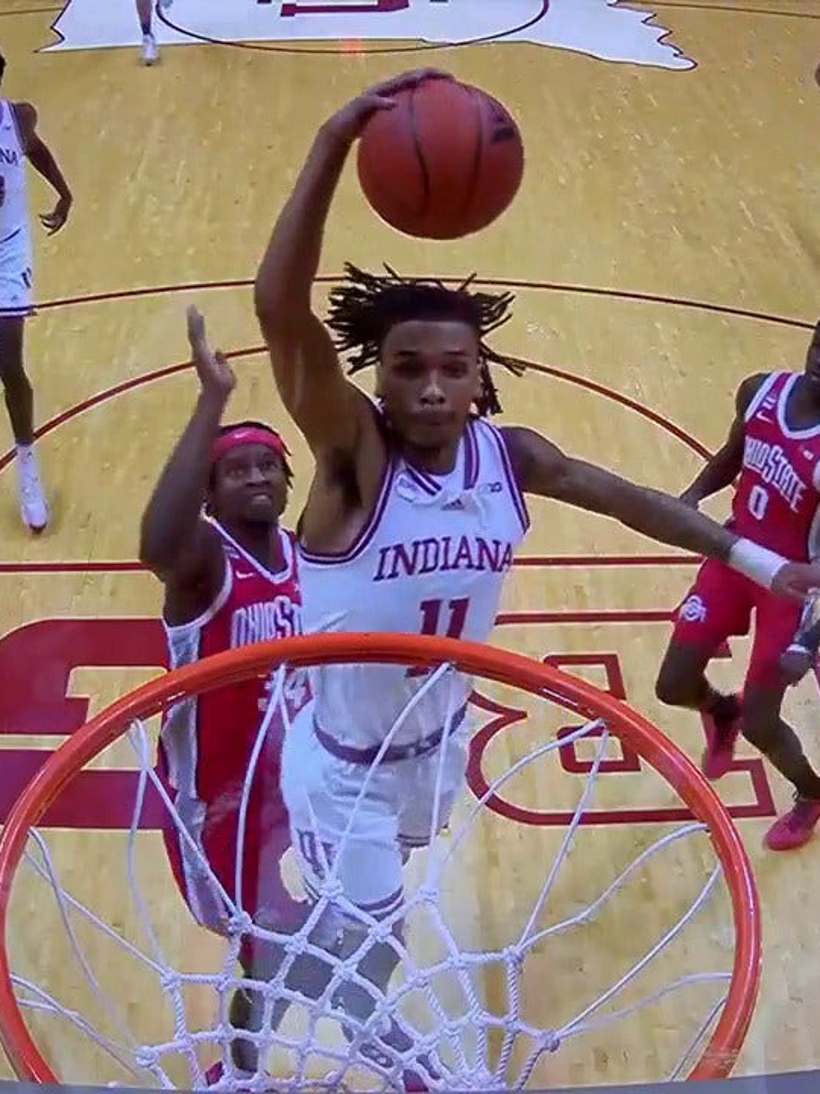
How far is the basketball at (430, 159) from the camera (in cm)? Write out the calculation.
Endpoints: (356, 158), (525, 158)
Actual size ≈ 30.5 cm
Size in the image = 525 − 356 = 169 px
Focal length ≈ 1470 px
Depth = focal length × actual size ÷ size in the image = 1470 × 30.5 ÷ 169 = 265.3 cm
